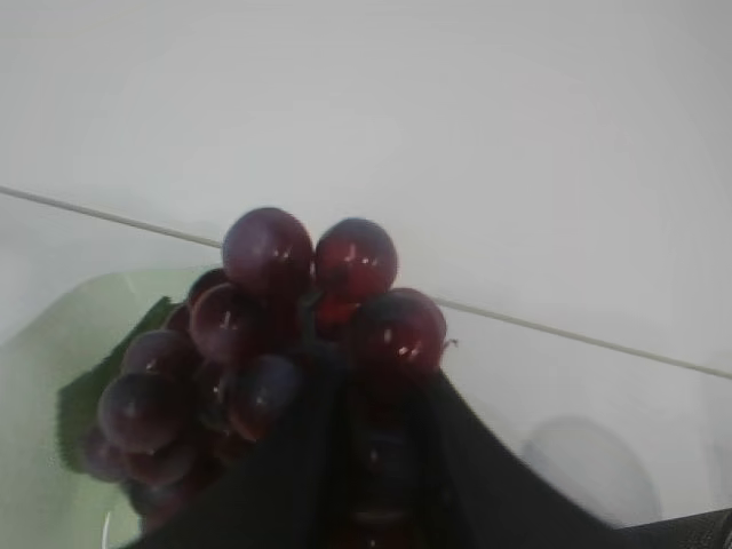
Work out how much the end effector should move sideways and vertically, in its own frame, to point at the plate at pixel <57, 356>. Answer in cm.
12.7 cm left, then 4.7 cm down
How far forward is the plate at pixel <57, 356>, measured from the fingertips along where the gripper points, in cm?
about 9.7 cm
